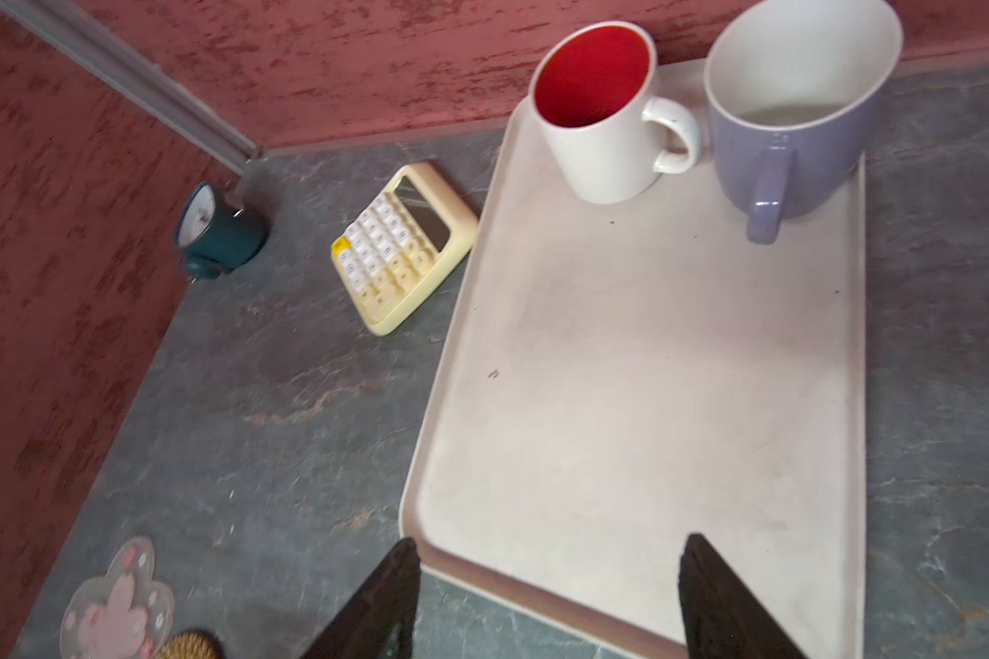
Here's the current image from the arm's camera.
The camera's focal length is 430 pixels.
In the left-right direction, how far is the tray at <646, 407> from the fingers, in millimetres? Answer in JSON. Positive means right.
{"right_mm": 68}
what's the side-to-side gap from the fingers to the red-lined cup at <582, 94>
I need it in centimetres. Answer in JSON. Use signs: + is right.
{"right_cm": 3.3}
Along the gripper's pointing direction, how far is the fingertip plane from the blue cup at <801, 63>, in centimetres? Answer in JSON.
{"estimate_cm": 21.8}
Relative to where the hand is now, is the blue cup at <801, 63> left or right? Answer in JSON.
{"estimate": "right"}
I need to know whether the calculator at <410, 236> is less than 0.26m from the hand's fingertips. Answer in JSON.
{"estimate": false}
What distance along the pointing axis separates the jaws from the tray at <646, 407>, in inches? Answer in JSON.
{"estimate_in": 6.2}
